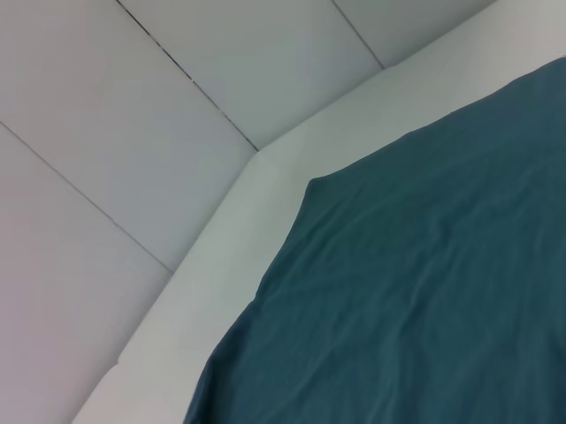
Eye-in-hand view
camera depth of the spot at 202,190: 1168 millimetres
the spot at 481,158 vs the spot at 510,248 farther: The spot at 481,158
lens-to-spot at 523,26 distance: 703 millimetres
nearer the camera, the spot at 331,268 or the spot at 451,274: The spot at 451,274
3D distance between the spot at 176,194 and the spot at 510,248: 813 millimetres
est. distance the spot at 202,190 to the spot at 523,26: 703 millimetres
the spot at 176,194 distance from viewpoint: 1115 millimetres
